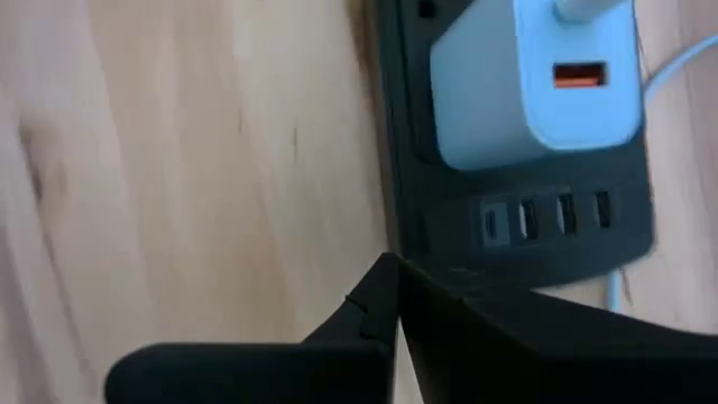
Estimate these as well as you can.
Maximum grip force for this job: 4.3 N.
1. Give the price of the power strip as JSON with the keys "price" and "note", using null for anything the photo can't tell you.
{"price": null, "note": "The price can't be told from the photo."}
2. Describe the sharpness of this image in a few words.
Soft and somewhat blurry.
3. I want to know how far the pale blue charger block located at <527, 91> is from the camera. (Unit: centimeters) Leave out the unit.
7.2
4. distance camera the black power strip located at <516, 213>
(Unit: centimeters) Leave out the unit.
11.9
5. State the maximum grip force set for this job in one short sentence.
The maximum grip force is 4.3 N.
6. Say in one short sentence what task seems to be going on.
The gripper seems to be working near a charger plugged into a power strip, perhaps to plug in or unplug something.
